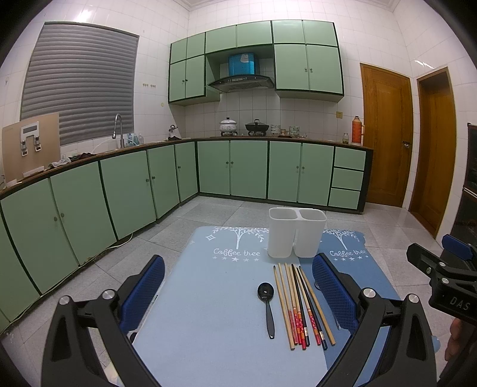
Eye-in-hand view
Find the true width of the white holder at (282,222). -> 67 millimeters
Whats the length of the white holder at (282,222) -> 139 millimeters
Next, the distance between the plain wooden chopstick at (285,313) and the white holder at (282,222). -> 215 millimeters
